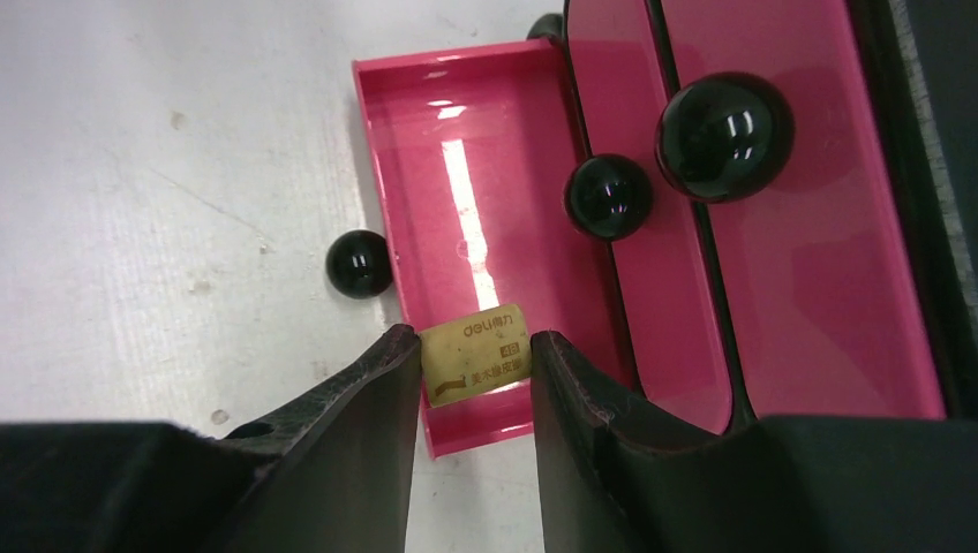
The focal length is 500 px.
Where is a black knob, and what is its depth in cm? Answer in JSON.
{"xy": [724, 126], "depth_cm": 10.8}
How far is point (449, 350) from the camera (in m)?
0.139
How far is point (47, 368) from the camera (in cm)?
20.7
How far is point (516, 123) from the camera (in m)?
0.256
